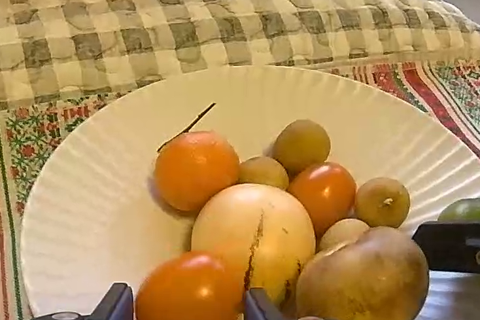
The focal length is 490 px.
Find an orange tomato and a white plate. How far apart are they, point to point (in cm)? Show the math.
Orange tomato: pixel (324, 187), depth ≈ 21.3 cm
White plate: pixel (95, 228), depth ≈ 20.4 cm
Offset in the image plane ≈ 10.2 cm
Depth offset = 21.3 − 20.4 = 0.9 cm
Total distance = √(offset in the image plane² + depth offset²) = √(10.2² + 0.9²) = 10.2 cm
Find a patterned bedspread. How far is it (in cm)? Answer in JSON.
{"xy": [156, 13], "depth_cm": 29.6}
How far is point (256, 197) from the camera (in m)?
0.192
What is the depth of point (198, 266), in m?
0.148
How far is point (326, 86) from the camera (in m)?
0.261
